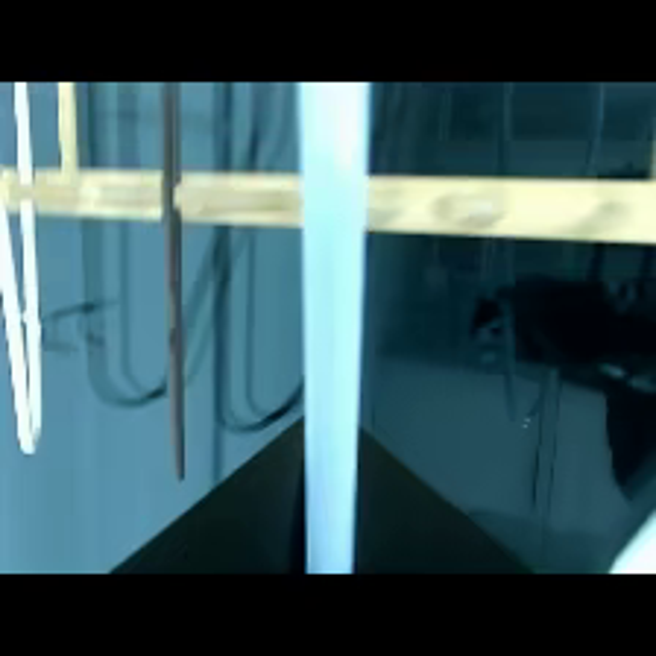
- foreground pick, the spot at pixel column 631, row 434 vs the spot at pixel column 177, row 437: The spot at pixel column 631, row 434.
- camera-to-spot at pixel column 212, row 382 distance: 33.6 centimetres.
- dist the spot at pixel column 537, row 528 to the spot at pixel column 587, row 144: 14.6 centimetres.
- depth to the spot at pixel column 16, row 285: 38.3 centimetres.
- the spot at pixel column 587, row 144 camera depth: 25.0 centimetres.
- d(the spot at pixel column 631, row 434, the spot at pixel column 212, row 382): 18.2 centimetres.
- the spot at pixel column 48, row 455 distance from viewpoint: 39.3 centimetres.
- measured distance the spot at pixel column 16, row 285 to the spot at pixel column 48, row 455: 9.6 centimetres.
